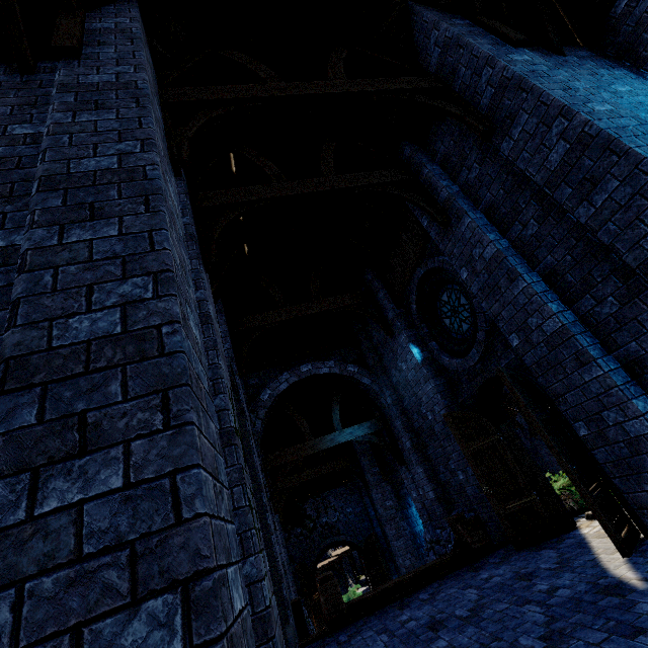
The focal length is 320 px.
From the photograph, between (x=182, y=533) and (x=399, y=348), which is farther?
(x=399, y=348)

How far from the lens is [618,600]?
317cm

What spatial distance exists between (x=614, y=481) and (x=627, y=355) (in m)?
1.68

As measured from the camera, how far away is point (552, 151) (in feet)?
13.1

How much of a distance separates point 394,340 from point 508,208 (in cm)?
492

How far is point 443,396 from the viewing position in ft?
25.6

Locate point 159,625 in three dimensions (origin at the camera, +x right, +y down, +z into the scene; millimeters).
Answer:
(-540, 989, 1063)

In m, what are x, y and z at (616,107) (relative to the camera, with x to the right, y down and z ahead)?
(3.44, -2.55, 3.82)

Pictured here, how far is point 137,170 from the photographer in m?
2.39

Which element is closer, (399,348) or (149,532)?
(149,532)

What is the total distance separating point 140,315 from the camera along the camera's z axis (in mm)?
1708

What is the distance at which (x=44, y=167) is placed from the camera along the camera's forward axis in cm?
231

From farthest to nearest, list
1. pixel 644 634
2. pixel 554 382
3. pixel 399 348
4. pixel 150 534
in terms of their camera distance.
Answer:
pixel 399 348 > pixel 554 382 > pixel 644 634 > pixel 150 534

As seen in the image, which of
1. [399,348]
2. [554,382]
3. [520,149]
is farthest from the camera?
[399,348]

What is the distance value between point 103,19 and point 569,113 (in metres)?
5.70

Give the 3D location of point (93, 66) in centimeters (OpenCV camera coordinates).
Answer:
(-232, -260, 327)

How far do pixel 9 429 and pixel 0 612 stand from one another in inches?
24.9

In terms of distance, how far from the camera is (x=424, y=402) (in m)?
8.51

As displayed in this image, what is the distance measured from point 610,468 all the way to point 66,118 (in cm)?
706

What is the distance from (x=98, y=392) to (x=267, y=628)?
2.33m

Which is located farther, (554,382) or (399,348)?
(399,348)

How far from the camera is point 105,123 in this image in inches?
107

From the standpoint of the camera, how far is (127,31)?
384 centimetres
